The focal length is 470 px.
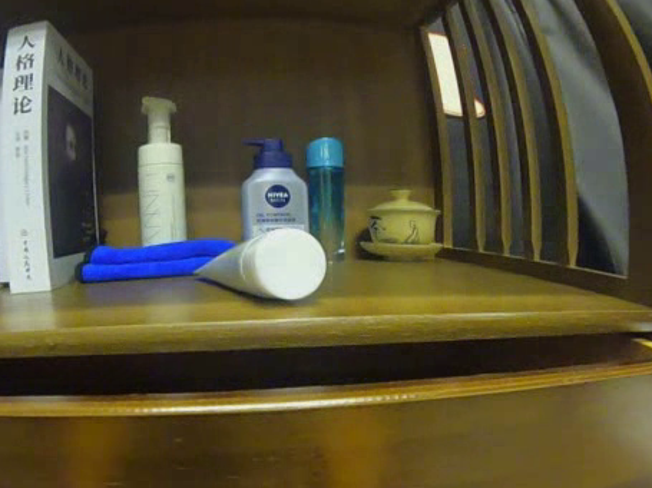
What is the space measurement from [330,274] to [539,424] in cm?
23.9

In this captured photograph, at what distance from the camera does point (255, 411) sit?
114 millimetres

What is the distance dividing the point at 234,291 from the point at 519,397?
0.18m

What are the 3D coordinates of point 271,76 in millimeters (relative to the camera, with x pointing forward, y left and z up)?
(541, 54, 239)

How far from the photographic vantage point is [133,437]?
4.19 inches

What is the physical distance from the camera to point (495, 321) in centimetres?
21.0

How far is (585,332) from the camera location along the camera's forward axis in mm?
224

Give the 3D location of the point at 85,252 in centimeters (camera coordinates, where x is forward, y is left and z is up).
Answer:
(39.3, 21.8, 0.0)

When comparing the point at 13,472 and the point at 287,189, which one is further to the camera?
the point at 287,189

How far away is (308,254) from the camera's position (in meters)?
0.23

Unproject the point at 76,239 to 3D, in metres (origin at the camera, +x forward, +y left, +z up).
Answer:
(0.373, 0.215, 0.014)

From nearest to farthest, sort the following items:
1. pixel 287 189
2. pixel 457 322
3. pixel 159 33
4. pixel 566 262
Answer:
pixel 457 322 → pixel 566 262 → pixel 287 189 → pixel 159 33

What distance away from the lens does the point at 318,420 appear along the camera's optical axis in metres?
0.12

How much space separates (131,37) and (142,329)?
503mm

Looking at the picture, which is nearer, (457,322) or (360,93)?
(457,322)

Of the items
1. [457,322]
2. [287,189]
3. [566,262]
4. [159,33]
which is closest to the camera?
[457,322]

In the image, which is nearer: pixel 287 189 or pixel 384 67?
pixel 287 189

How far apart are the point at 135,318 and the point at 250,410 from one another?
10.7 cm

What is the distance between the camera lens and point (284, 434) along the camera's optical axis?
0.12 m

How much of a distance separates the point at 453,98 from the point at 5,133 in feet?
1.51

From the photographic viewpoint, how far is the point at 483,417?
130 mm

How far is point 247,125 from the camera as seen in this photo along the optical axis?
1.751ft

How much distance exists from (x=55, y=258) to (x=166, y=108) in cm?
20.9
